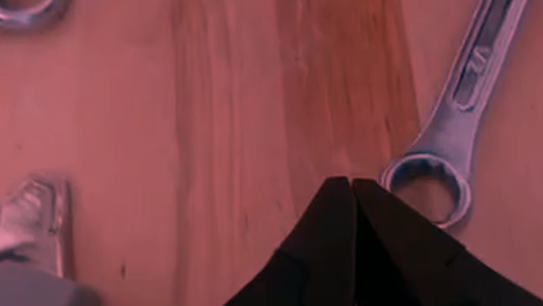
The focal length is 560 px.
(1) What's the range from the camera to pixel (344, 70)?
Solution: 5.6 in.
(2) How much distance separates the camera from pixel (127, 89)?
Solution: 5.9 in.
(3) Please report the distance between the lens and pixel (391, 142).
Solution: 5.2 in.
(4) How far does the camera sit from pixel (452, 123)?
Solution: 5.2 in.
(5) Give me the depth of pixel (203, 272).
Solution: 5.1 in.
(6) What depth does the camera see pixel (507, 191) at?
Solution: 4.9 in.
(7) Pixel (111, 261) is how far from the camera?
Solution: 5.3 in.
